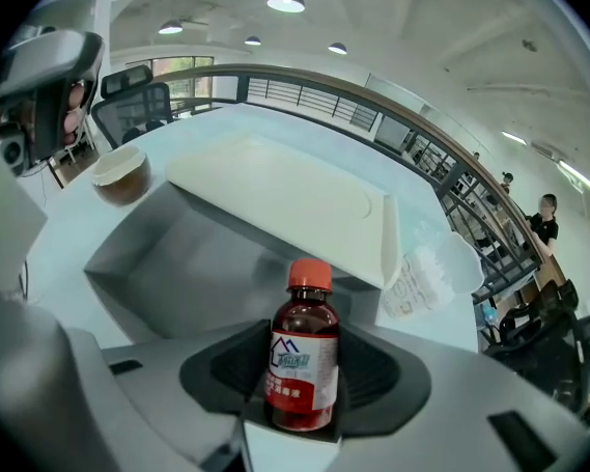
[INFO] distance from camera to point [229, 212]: 13 centimeters
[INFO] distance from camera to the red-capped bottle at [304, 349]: 7 centimeters
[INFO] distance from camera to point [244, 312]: 14 centimeters
